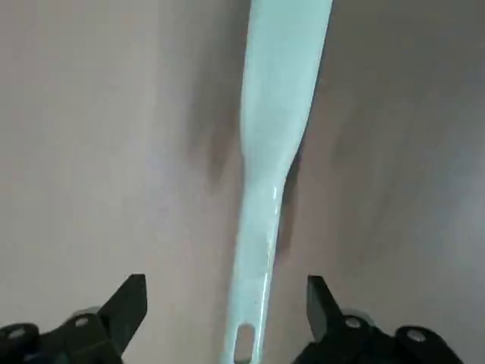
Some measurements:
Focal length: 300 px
### How far forward along the tool axis does the cream handle at pixel (261, 196) sit relative to the gripper's fingertips? Tell me briefly.
1.7 inches along the approach axis.

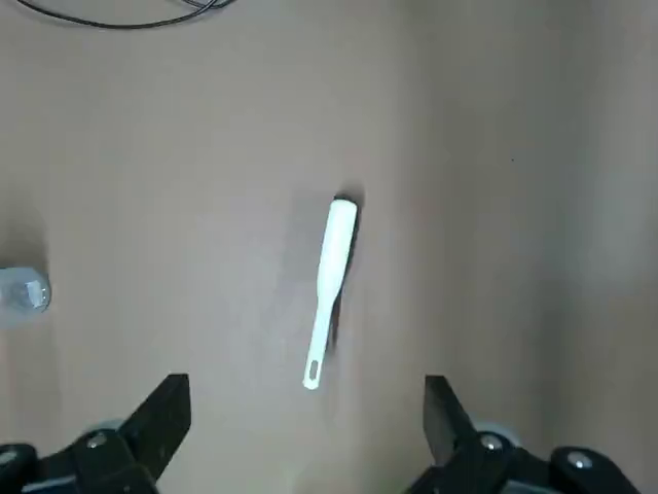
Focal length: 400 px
### How far forward along the tool axis does the hand brush at pixel (331, 288) sit relative to the gripper's fingertips? Tell me briefly.
17.3 inches along the approach axis.

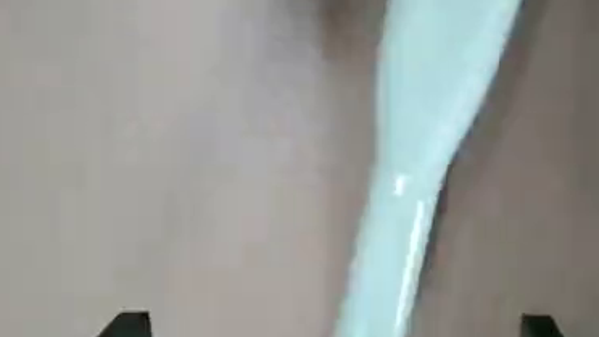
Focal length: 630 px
### How far forward along the tool axis does the handle at pixel (404, 210) sit relative to the gripper's fingertips? Tell me briefly.
2.2 inches along the approach axis.

